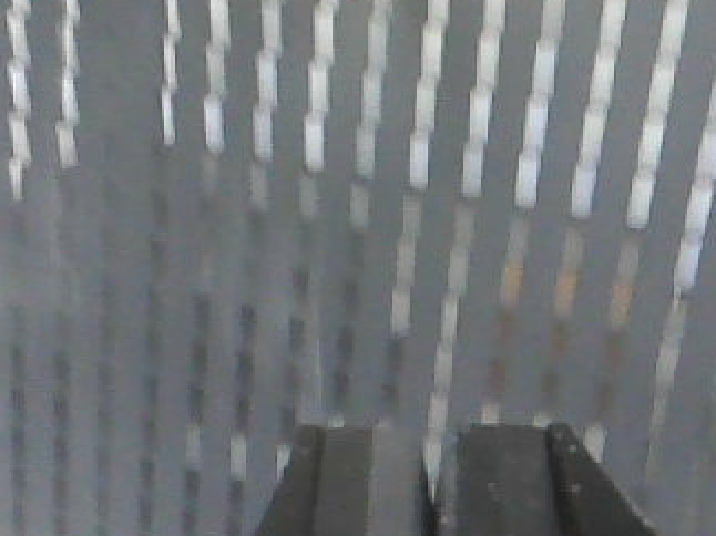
distant one of point (x=293, y=503), point (x=302, y=289) ... point (x=302, y=289)
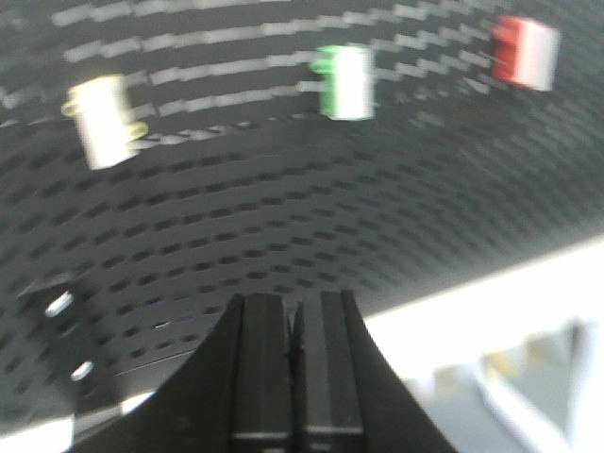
distant one of point (x=292, y=41), point (x=545, y=248) ... point (x=545, y=248)
